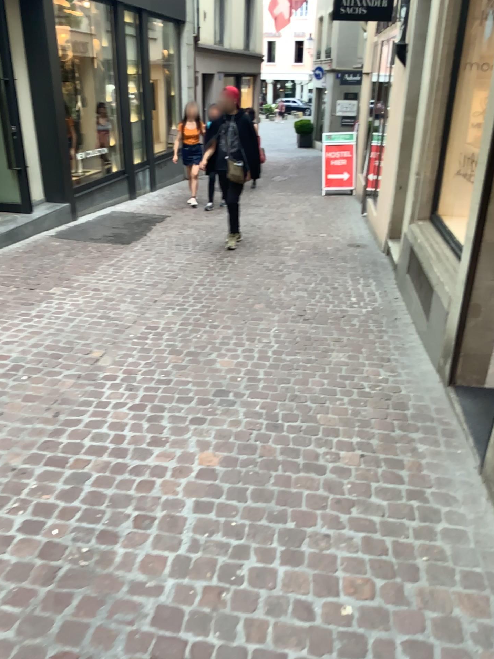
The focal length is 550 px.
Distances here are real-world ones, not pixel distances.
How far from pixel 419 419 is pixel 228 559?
133 cm

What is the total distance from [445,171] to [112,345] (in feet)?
10.1

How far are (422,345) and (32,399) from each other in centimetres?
248

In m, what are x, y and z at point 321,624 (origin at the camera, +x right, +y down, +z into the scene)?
(0.23, 0.91, 1.70)

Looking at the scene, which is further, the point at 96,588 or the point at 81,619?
the point at 96,588

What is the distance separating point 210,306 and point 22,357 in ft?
5.13

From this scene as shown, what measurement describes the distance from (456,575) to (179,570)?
3.09 ft

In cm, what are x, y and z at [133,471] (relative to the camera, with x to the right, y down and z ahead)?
(-50, 63, 241)

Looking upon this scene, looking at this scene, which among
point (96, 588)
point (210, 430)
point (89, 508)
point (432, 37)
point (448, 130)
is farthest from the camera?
point (448, 130)

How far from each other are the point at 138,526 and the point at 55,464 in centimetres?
60

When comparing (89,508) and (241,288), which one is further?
(241,288)

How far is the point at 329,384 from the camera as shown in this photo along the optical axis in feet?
10.5

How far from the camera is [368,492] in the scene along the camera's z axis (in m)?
2.28

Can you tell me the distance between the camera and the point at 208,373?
3.34 m

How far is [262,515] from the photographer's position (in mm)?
2149

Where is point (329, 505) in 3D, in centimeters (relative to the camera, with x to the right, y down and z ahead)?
(33, 71, 220)

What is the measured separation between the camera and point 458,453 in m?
2.52

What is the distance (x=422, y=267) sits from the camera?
413cm

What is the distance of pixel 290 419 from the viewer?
2.83m

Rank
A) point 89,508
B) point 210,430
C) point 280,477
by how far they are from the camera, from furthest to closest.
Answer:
point 210,430 > point 280,477 > point 89,508

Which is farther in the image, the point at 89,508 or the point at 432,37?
the point at 432,37

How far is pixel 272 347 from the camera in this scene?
3709 mm

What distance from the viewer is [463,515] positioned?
213cm
